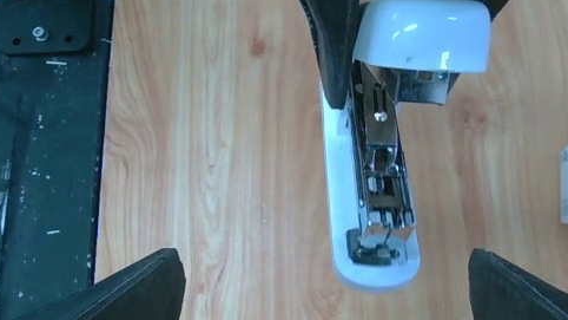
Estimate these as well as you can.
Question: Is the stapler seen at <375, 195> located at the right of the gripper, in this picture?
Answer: yep

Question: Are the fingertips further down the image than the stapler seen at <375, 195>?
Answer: yep

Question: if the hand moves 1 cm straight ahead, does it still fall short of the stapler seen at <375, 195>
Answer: yep

